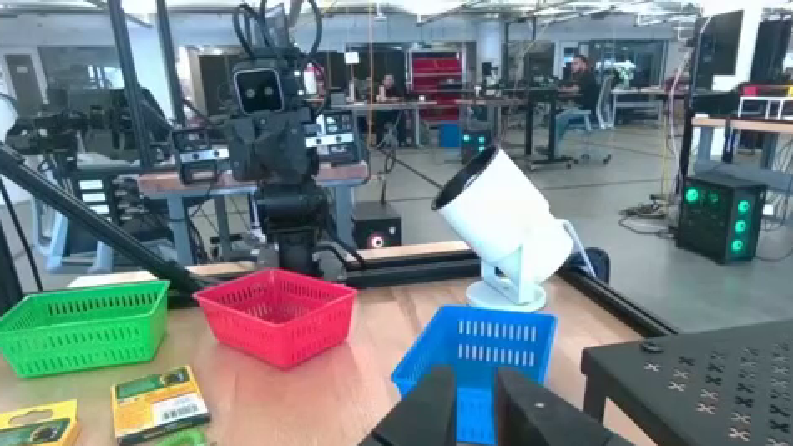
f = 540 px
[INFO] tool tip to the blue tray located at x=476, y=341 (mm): 422
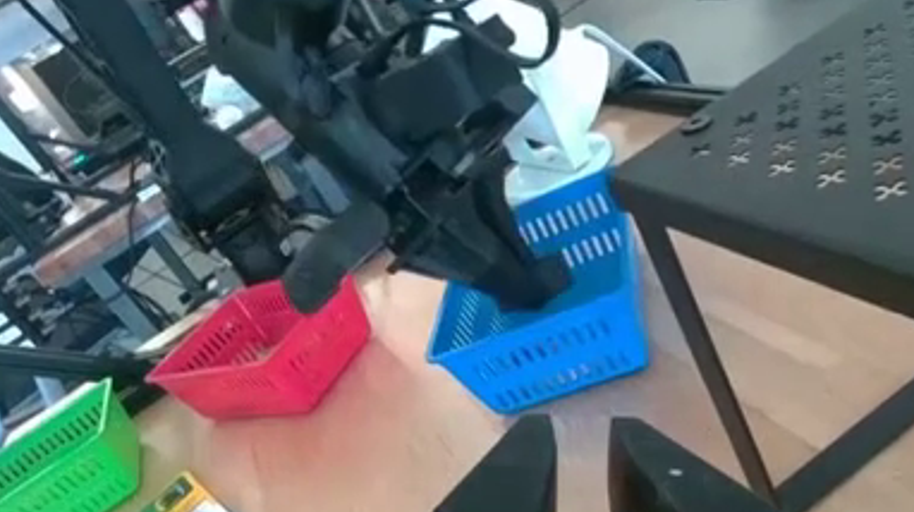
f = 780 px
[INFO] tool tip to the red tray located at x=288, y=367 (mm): 443
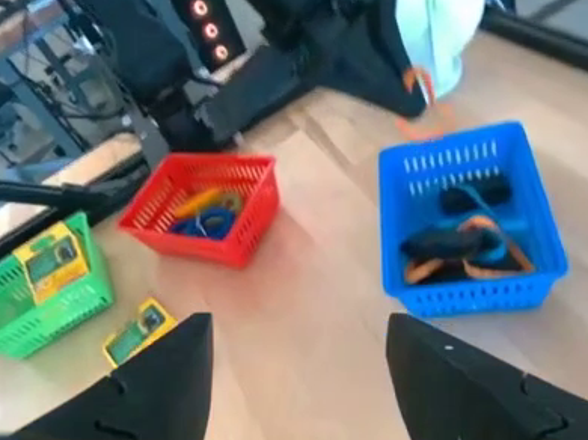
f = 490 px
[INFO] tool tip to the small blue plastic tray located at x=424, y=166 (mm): 355
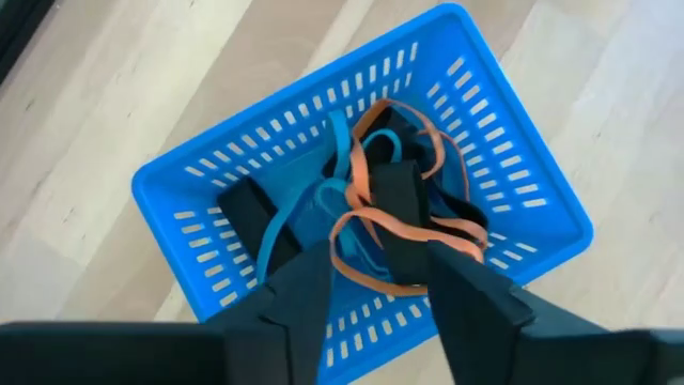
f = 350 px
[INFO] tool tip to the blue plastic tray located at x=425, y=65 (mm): 106
